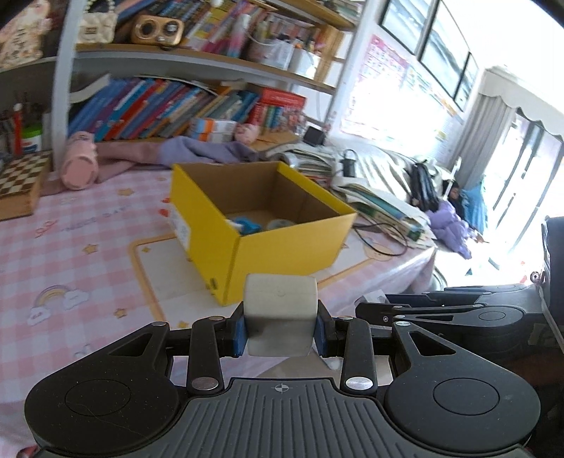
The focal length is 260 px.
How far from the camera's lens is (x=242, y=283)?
0.34 meters

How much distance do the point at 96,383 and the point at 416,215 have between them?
2.759 ft

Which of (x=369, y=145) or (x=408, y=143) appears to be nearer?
(x=369, y=145)

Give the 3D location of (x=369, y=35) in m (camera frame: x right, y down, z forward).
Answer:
(0.503, -1.210, 1.115)

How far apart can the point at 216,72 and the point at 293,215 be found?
0.71 metres

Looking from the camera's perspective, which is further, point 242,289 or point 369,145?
point 369,145

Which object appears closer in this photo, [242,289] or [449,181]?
[242,289]

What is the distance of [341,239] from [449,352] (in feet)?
1.29

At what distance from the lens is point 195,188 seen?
0.35 meters

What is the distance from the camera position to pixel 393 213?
2.270 feet

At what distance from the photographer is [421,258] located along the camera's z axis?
0.69m

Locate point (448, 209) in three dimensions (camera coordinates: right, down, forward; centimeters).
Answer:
(130.7, -27.1, 178.0)

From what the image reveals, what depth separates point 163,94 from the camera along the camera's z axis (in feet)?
2.10

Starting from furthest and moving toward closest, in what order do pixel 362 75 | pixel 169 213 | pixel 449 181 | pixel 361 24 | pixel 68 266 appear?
pixel 449 181, pixel 362 75, pixel 361 24, pixel 169 213, pixel 68 266

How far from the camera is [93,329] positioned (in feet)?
0.81

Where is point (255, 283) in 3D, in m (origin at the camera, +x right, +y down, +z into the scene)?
(-0.013, 0.019, 0.127)

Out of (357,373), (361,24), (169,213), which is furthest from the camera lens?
(361,24)

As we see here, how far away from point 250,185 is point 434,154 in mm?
2827

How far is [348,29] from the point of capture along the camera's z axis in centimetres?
77.1

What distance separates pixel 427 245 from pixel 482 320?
0.69 meters

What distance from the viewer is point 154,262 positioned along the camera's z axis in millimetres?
371

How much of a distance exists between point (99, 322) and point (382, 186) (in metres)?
1.61

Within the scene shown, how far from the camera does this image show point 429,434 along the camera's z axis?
0.04 m
